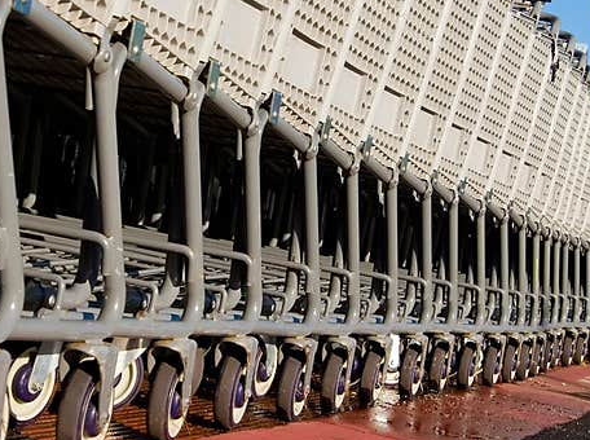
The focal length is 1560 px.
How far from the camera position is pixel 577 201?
17.1m

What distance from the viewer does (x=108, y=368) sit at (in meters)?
6.18

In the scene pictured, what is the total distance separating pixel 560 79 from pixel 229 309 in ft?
26.1

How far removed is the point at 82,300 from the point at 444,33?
17.4ft

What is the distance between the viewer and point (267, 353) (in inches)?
332

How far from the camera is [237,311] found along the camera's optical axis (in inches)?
325

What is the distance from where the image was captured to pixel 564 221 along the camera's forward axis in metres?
16.6

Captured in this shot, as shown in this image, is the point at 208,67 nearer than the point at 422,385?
Yes

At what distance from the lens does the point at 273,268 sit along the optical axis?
12.3 metres

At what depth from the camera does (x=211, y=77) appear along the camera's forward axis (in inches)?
286

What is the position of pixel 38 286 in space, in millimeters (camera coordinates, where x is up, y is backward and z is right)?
(-255, -5899, -979)

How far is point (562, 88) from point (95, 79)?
9.55 meters

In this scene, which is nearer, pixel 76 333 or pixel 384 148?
pixel 76 333

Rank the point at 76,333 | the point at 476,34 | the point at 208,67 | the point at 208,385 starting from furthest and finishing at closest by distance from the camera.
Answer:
the point at 476,34, the point at 208,385, the point at 208,67, the point at 76,333

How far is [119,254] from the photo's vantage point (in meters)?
6.24

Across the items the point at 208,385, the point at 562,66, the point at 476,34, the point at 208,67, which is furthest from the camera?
the point at 562,66

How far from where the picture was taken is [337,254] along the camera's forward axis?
10.7m

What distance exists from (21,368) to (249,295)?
1.94 meters

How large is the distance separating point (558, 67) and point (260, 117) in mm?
7424

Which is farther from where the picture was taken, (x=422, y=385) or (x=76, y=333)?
(x=422, y=385)

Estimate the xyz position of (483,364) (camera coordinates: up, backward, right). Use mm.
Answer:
(-1225, -13387, 1596)

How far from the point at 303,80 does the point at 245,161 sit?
2.94ft

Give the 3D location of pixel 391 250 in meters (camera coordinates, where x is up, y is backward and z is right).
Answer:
(-0.19, -10.01, 0.61)
